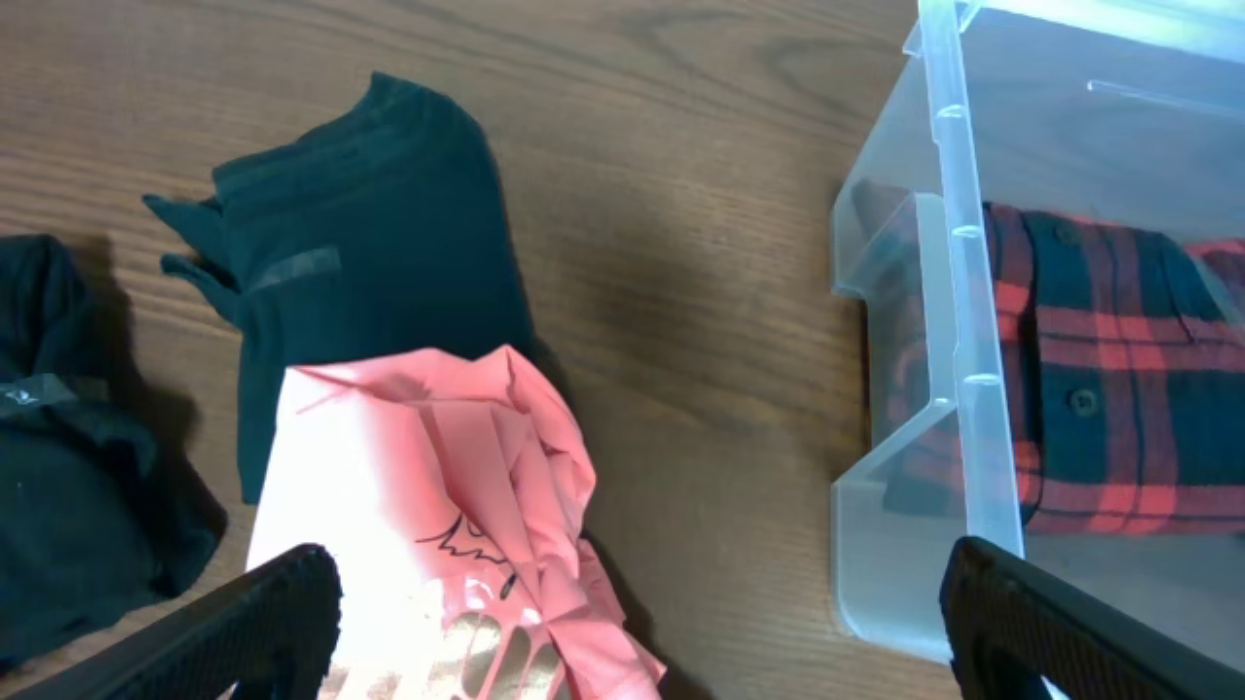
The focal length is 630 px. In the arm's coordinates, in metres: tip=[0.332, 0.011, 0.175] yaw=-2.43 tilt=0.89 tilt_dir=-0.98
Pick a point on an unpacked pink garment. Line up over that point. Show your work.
Unpacked pink garment: pixel (430, 477)
Going straight down, the gripper lands at: (564, 607)
Offset right in the image ~ -0.048 m
Offset up in the image ~ 0.039 m
Image right, in the arm's axes = (cos(yaw), sin(yaw)) = (cos(-2.43), sin(-2.43)) = (-0.757, -0.653)
Image up, in the arm's axes = (-sin(yaw), cos(yaw)) = (0.653, -0.757)
Move = offset right * image right + offset up * image up = -0.048 * (-0.757, -0.653) + 0.039 * (0.653, -0.757) = (0.062, 0.002) m
Target = tip + move = (0.332, 0.011) + (0.062, 0.002) = (0.394, 0.013) m
Length of the move = sqrt(0.062**2 + 0.002**2) = 0.062 m
Lined up already (within 0.02 m)? 0.062 >= 0.02, so no
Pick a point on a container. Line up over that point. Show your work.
Container: pixel (1065, 109)
Going straight down, the gripper lands at: (564, 607)
Offset right in the image ~ 0.198 m
Offset up in the image ~ 0.198 m
Image right, in the arm's axes = (cos(yaw), sin(yaw)) = (cos(-2.43), sin(-2.43)) = (-0.757, -0.653)
Image up, in the arm's axes = (-sin(yaw), cos(yaw)) = (0.653, -0.757)
Move = offset right * image right + offset up * image up = 0.198 * (-0.757, -0.653) + 0.198 * (0.653, -0.757) = (-0.021, -0.279) m
Target = tip + move = (0.332, 0.011) + (-0.021, -0.279) = (0.311, -0.268) m
Length of the move = sqrt((-0.021)**2 + (-0.279)**2) = 0.280 m
Lined up already (within 0.02 m)? 0.280 >= 0.02, so no
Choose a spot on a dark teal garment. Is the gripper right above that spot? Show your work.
Dark teal garment: pixel (347, 236)
Going straight down, the gripper lands at: (564, 607)
Offset right in the image ~ -0.104 m
Offset up in the image ~ 0.153 m
Image right, in the arm's axes = (cos(yaw), sin(yaw)) = (cos(-2.43), sin(-2.43)) = (-0.757, -0.653)
Image up, in the arm's axes = (-sin(yaw), cos(yaw)) = (0.653, -0.757)
Move = offset right * image right + offset up * image up = -0.104 * (-0.757, -0.653) + 0.153 * (0.653, -0.757) = (0.179, -0.048) m
Target = tip + move = (0.332, 0.011) + (0.179, -0.048) = (0.511, -0.037) m
Length of the move = sqrt(0.179**2 + (-0.048)**2) = 0.185 m
Lined up (within 0.02 m)? 0.185 >= 0.02, so no
